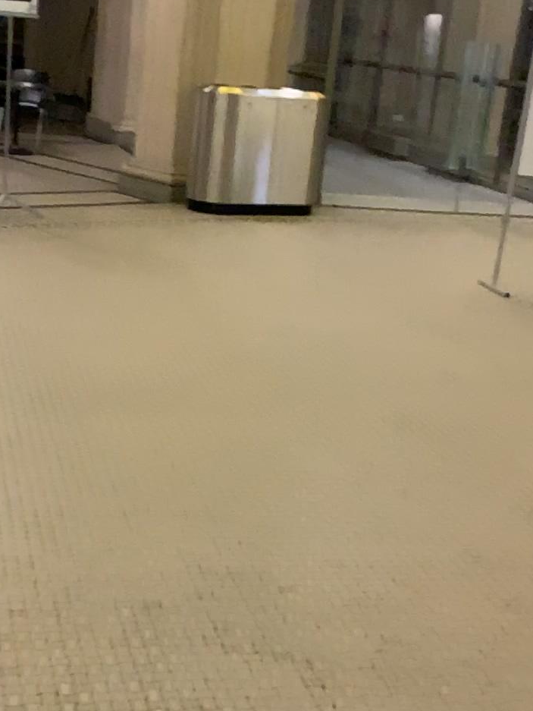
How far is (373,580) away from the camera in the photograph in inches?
135

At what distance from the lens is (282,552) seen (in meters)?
3.54

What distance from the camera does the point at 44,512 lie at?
3584mm

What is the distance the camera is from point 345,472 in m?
4.23

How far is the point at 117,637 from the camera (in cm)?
295
